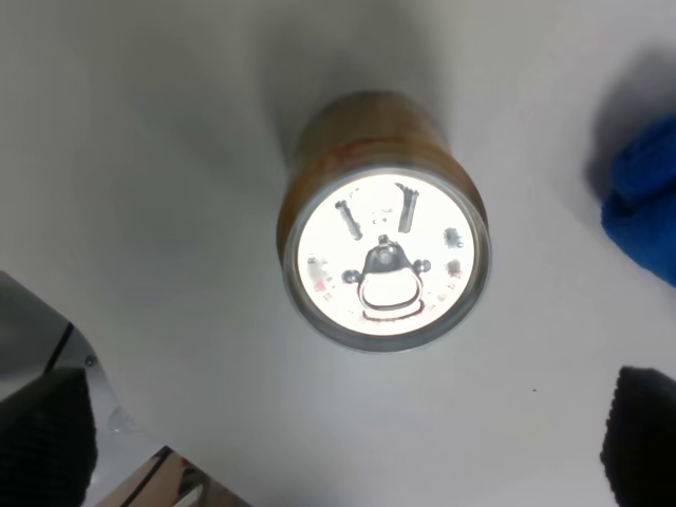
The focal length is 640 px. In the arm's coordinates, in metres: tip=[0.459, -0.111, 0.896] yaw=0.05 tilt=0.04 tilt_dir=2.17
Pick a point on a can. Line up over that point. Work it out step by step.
Can: pixel (382, 263)
Going straight down, the gripper lands at: (346, 273)
Gap right in the image ≈ 0.010 m
Gap up in the image ≈ 0.002 m
Image right, in the arm's axes = (cos(yaw), sin(yaw)) = (cos(0.05), sin(0.05)) = (0.999, 0.050)
Image up, in the arm's axes = (-sin(yaw), cos(yaw)) = (-0.050, 0.999)
Move = gap right * image right + gap up * image up = 0.010 * (0.999, 0.050) + 0.002 * (-0.050, 0.999) = (0.010, 0.002) m
Goal = tip + move = (0.459, -0.111) + (0.010, 0.002) = (0.469, -0.109) m
Length of the move = sqrt(0.010^2 + 0.002^2) = 0.010 m
Lined up before the move (within 0.02 m)? 0.010 < 0.02, so yes
